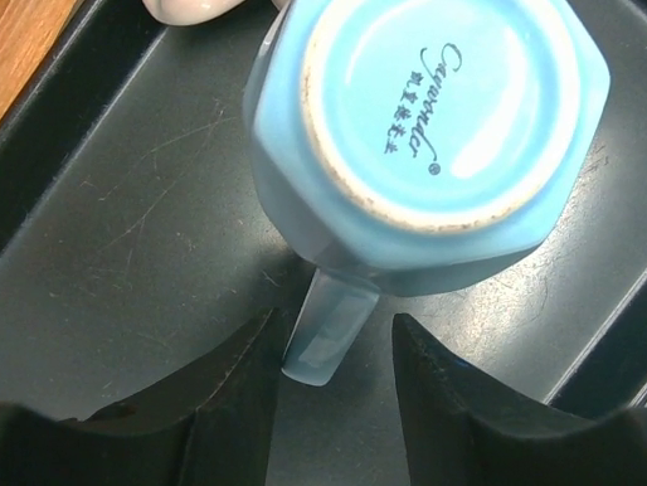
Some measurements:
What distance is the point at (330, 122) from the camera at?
8.0cm
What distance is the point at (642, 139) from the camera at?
19.0cm
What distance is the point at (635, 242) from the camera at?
19.1cm
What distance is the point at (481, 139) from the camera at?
8.3cm
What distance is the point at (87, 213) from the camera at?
19.5cm
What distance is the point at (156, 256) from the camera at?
19.5cm
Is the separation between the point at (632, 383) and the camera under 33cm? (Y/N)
Y
